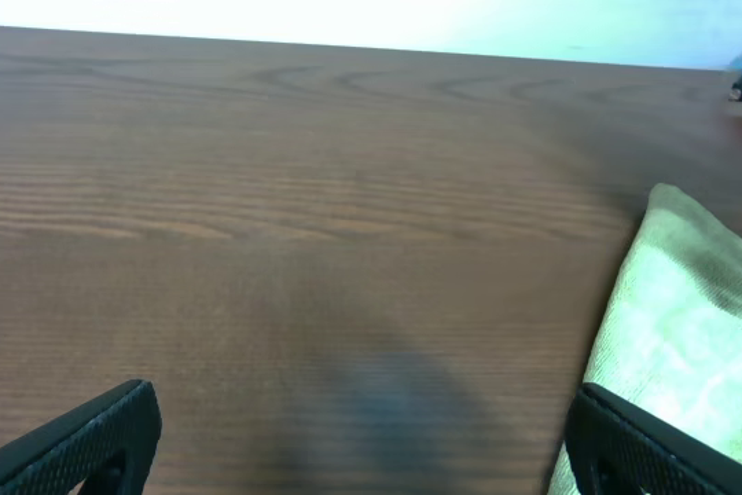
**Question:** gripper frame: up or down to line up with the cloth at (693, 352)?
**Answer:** down

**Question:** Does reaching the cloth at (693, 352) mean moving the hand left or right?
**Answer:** right

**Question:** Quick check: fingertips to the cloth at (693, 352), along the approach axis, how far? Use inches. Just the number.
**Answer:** 6.1

